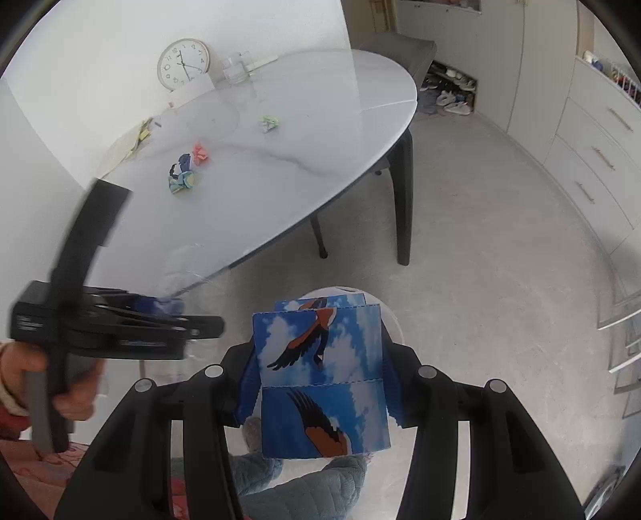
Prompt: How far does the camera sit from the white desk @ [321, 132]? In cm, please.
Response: around 38 cm

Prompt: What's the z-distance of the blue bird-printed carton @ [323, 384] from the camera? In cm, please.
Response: around 9 cm

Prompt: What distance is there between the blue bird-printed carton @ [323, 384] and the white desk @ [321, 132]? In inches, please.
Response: around 16 in

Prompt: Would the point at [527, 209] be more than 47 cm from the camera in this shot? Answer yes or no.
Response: yes

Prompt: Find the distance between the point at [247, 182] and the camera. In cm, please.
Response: around 35 cm

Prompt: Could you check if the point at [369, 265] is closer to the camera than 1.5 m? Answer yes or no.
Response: yes

